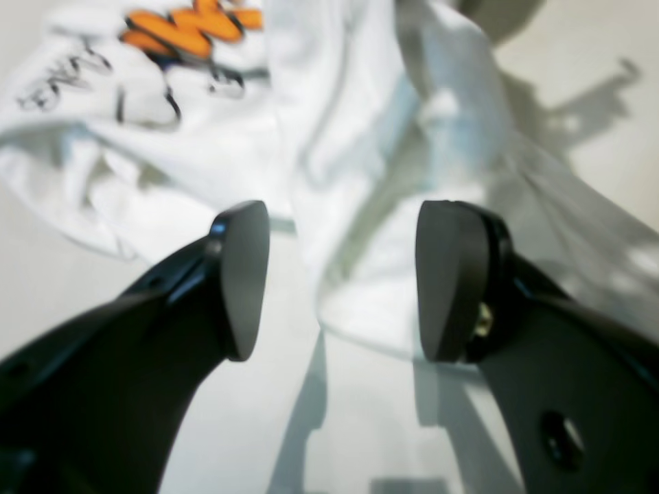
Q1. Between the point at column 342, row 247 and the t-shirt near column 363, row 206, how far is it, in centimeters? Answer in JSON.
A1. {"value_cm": 2.3}

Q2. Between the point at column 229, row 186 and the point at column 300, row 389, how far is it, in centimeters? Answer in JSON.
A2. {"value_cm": 11.7}

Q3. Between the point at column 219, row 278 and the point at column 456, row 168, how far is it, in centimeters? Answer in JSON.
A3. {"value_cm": 14.8}

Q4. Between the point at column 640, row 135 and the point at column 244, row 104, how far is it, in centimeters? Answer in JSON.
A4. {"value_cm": 22.3}

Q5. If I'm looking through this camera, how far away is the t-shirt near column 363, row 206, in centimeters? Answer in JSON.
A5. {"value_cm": 19.1}

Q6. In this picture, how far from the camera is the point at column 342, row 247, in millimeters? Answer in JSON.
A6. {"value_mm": 193}

